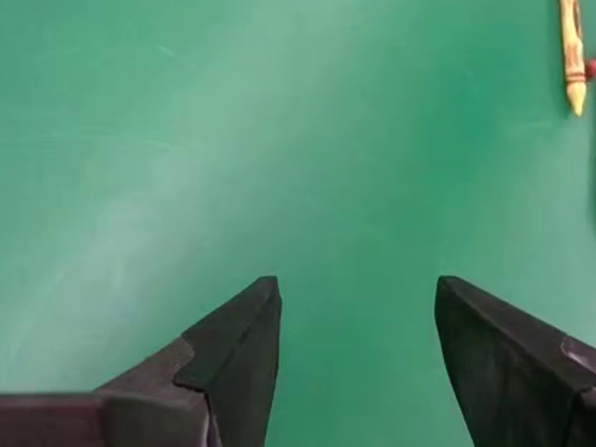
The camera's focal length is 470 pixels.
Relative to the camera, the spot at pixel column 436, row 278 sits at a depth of 18.3 cm.
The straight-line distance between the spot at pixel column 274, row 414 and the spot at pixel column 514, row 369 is 10.0 cm.
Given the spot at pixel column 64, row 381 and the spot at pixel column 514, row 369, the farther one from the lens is the spot at pixel column 64, row 381.
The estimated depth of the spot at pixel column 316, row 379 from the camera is 16.0 cm.
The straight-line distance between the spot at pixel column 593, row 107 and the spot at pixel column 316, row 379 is 19.9 cm.
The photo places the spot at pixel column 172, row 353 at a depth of 7.1 cm.
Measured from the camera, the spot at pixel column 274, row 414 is 15.3 cm away.
